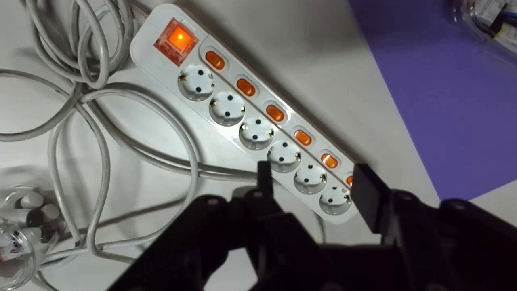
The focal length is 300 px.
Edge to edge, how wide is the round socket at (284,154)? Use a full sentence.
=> A gripper closing on the round socket at (284,154) needs an opening of about 3.9 cm.
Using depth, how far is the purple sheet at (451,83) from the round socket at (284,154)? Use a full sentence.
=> The purple sheet at (451,83) and the round socket at (284,154) sit about 20.8 cm from each other.
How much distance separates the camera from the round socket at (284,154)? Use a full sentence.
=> In this image, the depth of the round socket at (284,154) is roughly 34.8 cm.
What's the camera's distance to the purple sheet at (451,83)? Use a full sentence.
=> The purple sheet at (451,83) appears at a camera distance of 34.1 cm.
